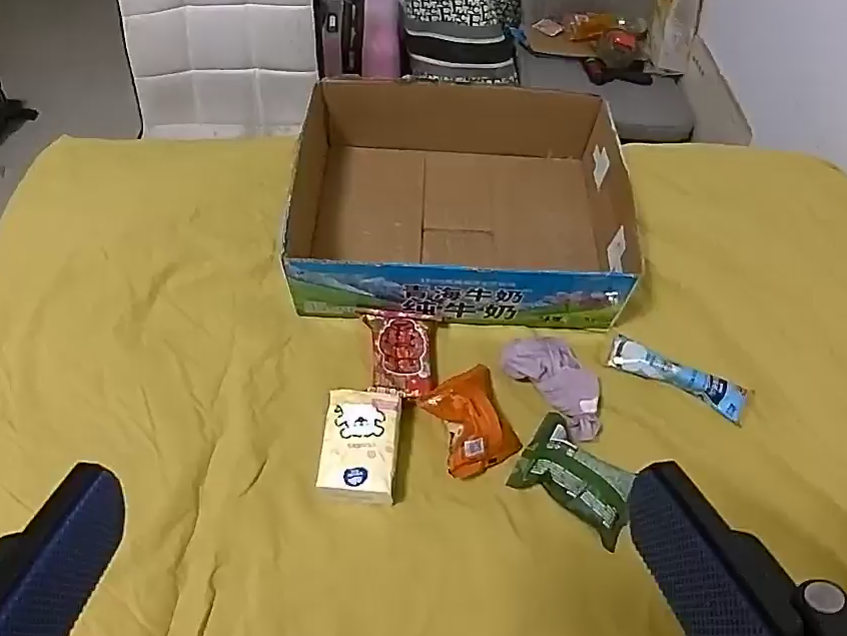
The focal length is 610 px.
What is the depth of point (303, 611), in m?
0.476
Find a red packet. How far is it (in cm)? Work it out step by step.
Position in the image: (399, 351)
Edges: (399, 314), (400, 394)
Apparent span = √((400 − 399)² + (394 − 314)²) = 80 px
Actual span ≈ 8.0 cm
Depth = focal length × actual span / apparent span = 610 × 8.0 / 80 = 61.0 cm
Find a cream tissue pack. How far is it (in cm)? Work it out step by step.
Position in the image: (358, 445)
Edges: (353, 495), (365, 391)
Apparent span = √((365 − 353)² + (495 − 391)²) = 105 px
Actual span ≈ 9.7 cm
Depth = focal length × actual span / apparent span = 610 × 9.7 / 105 = 56.4 cm
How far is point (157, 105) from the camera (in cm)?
123.0
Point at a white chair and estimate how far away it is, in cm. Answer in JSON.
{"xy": [214, 26], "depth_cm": 109.7}
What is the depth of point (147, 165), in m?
0.762
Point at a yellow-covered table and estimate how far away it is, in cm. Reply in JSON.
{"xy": [192, 326], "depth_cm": 63.5}
